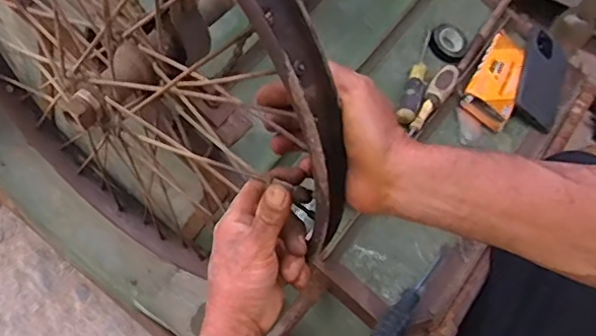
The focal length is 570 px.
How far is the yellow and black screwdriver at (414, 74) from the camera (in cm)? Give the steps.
Edge pixels: (432, 31), (403, 126)
Actual size across the view ≈ 14.3 cm
Apparent size = √((432 - 403)² + (126 - 31)²) = 99 px
Distance from the camera = focal length × actual size / apparent size = 570 × 14.3 / 99 = 82.3 cm
